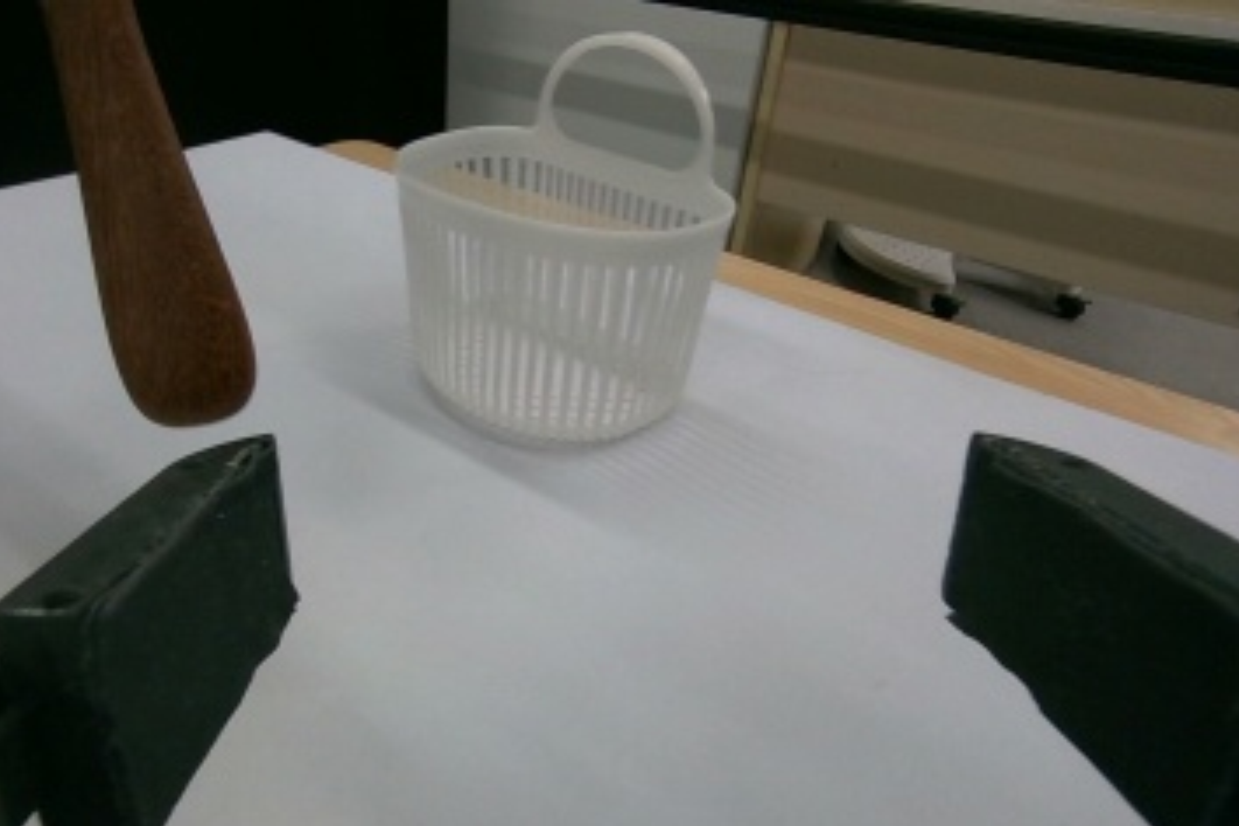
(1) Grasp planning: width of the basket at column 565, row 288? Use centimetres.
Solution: That'd be about 12.6 centimetres.
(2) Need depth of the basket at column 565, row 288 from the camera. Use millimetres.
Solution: Depth: 268 millimetres.
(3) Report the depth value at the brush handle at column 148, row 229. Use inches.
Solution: I'd say 6.5 inches.
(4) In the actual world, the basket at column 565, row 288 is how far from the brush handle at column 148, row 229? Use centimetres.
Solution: Approximately 13.9 centimetres.
